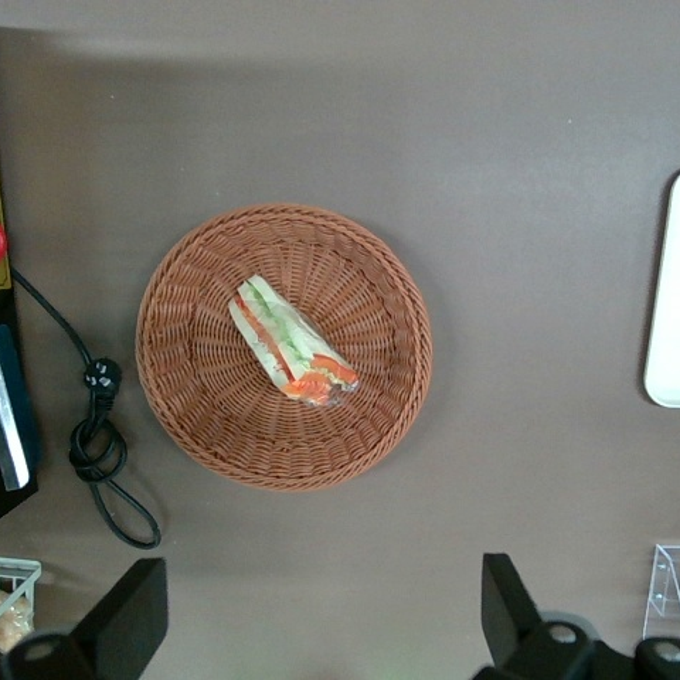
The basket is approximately 0.299m in width.
